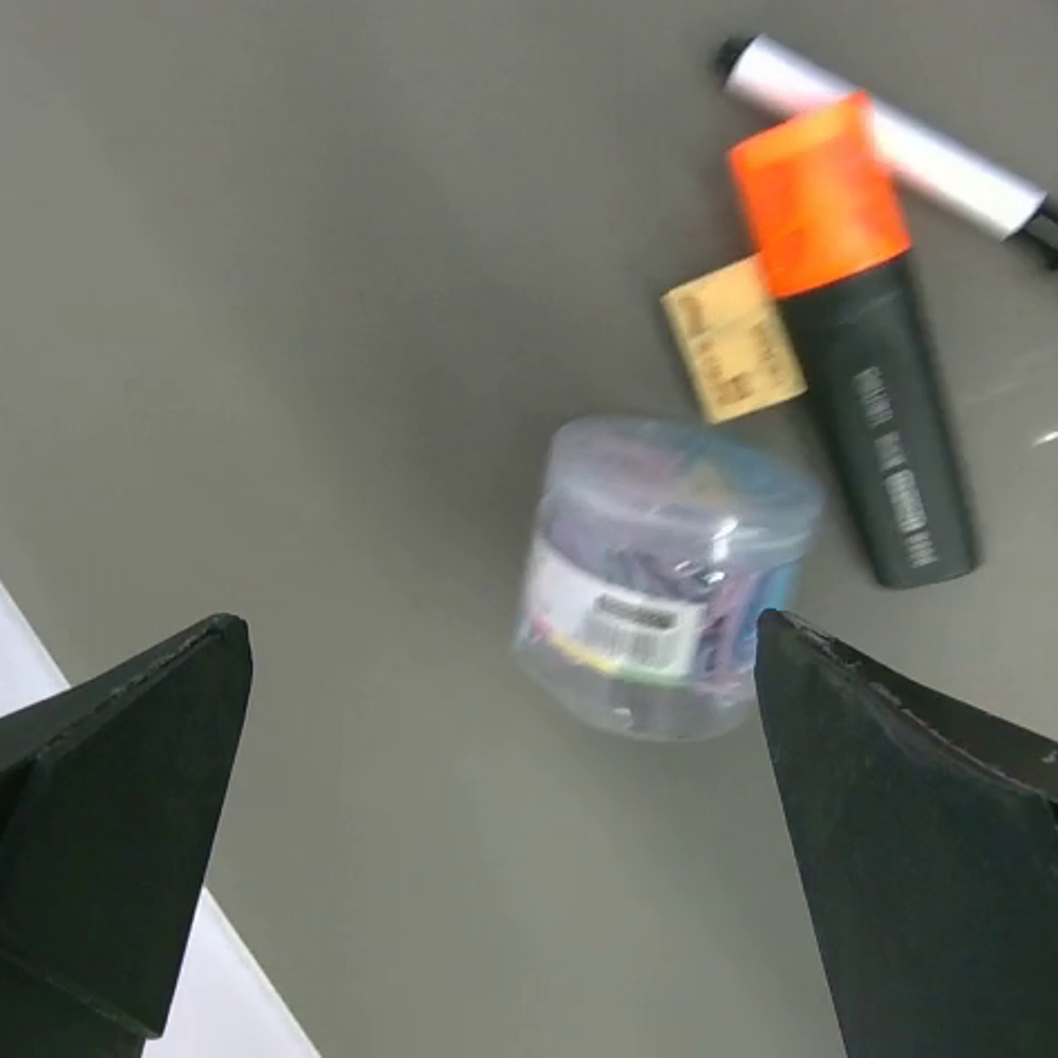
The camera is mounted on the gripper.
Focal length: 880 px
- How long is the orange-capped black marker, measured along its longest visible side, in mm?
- 103 mm
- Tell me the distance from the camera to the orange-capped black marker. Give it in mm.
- 171 mm
